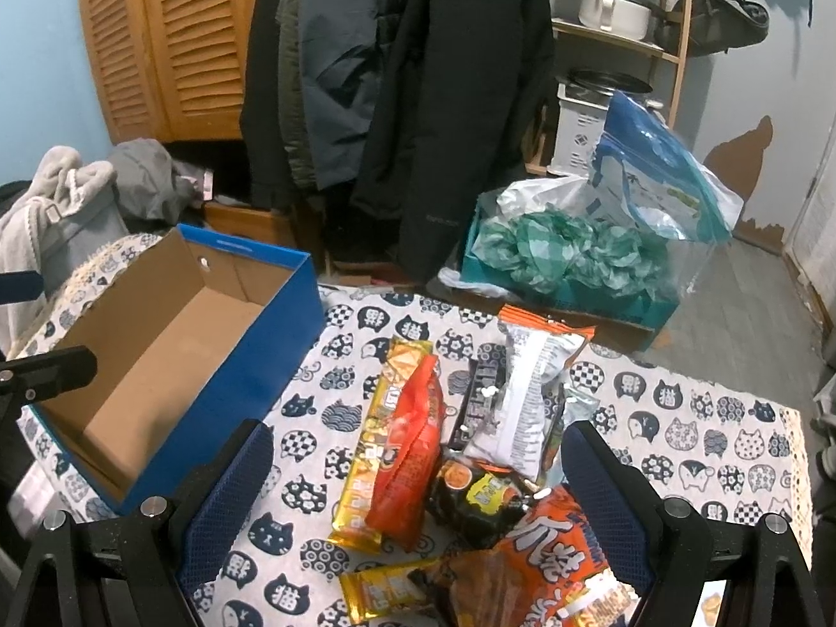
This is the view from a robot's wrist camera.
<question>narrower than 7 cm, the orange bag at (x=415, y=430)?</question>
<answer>Yes</answer>
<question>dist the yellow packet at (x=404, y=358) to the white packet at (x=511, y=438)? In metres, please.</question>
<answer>About 0.135 m</answer>
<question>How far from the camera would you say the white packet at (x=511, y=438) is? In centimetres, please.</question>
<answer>About 29.9 cm</answer>
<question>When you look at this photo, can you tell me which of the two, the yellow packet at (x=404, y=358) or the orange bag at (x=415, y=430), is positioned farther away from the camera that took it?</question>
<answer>The yellow packet</answer>
